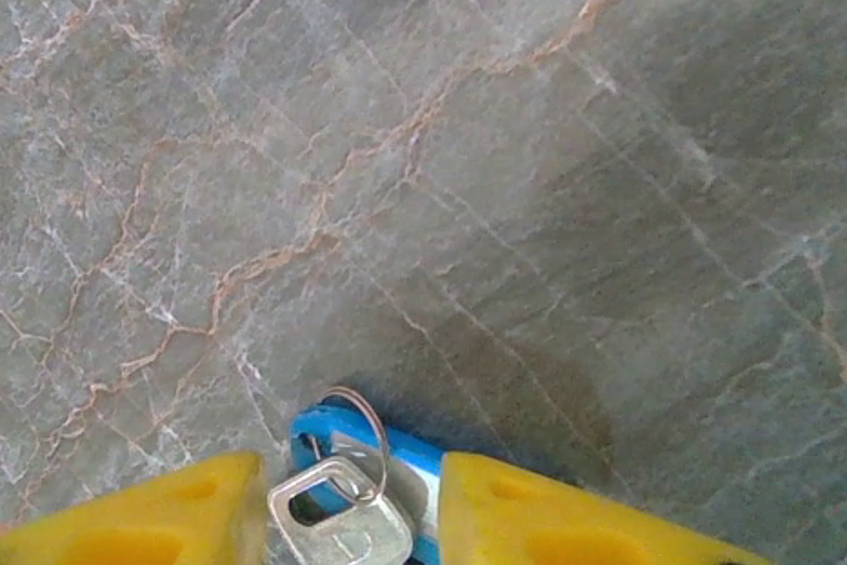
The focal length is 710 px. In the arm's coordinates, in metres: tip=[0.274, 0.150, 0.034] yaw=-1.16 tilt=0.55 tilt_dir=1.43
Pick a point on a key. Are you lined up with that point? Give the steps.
Key: pixel (342, 524)
Where the gripper would land: (407, 430)
Error right in the image ~ -0.011 m
Error up in the image ~ -0.019 m
Image right, in the arm's axes = (cos(yaw), sin(yaw)) = (cos(-1.16), sin(-1.16)) = (0.399, -0.917)
Image up, in the arm's axes = (-sin(yaw), cos(yaw)) = (0.917, 0.399)
Move = error right * image right + error up * image up = -0.011 * (0.399, -0.917) + (-0.019) * (0.917, 0.399) = (-0.022, 0.003) m
Goal = tip + move = (0.274, 0.150) + (-0.022, 0.003) = (0.252, 0.153) m
Distance to move = sqrt((-0.022)**2 + 0.003**2) = 0.022 m
Lined up (within 0.02 m)? 0.022 >= 0.02, so no
